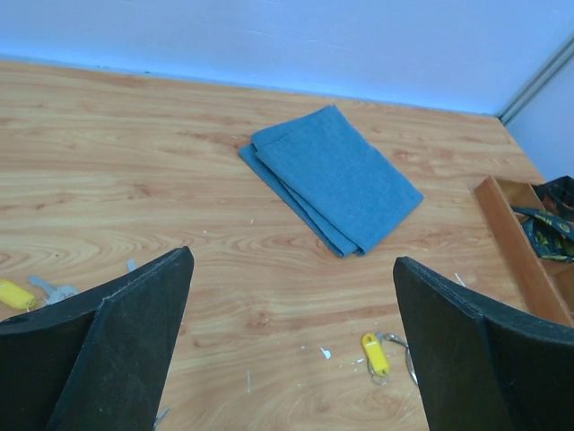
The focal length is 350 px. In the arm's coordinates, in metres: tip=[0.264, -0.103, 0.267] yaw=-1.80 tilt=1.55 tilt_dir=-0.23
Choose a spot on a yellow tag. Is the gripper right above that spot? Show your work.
Yellow tag: pixel (373, 349)
Going straight down, the gripper lands at: (217, 395)
Error right in the image: about 0.171 m
Error up in the image: about 0.063 m
Image right, in the arm's axes = (cos(yaw), sin(yaw)) = (cos(-1.80), sin(-1.80)) = (-0.227, -0.974)
Image up, in the arm's axes = (-sin(yaw), cos(yaw)) = (0.974, -0.227)
Move = error right * image right + error up * image up = 0.171 * (-0.227, -0.974) + 0.063 * (0.974, -0.227) = (0.023, -0.181) m
New position = tip + move = (0.264, -0.103) + (0.023, -0.181) = (0.287, -0.284) m
Length of the move = sqrt(0.023^2 + (-0.181)^2) = 0.182 m
Lined up (within 0.02 m)? 0.182 >= 0.02, so no
